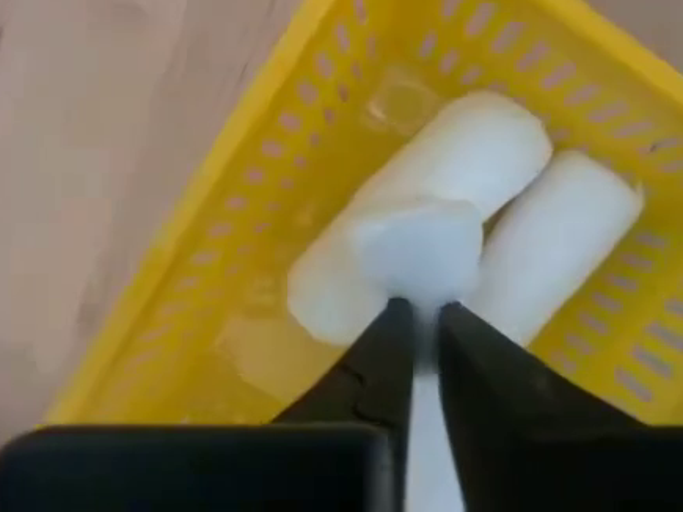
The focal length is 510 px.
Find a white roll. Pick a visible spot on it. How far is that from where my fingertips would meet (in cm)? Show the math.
Where the fingertips would meet: pixel (431, 318), depth: about 10.9 cm
White roll: pixel (564, 223), depth: about 12.7 cm
Ahead = object depth - fingertip depth = 12.7 - 10.9 = 1.8 cm
Right of the fingertips: about 3.5 cm
Down from the fingertips: about -2.1 cm
Straight-line distance = sqrt(ahead^2 + right^2 + down^2) = sqrt(1.8^2 + 3.5^2 + (-2.1)^2) = 4.5 cm
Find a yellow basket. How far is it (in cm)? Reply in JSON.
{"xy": [427, 24], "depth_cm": 12.5}
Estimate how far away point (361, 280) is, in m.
0.12
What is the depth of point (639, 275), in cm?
13.4
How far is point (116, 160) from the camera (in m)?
0.15
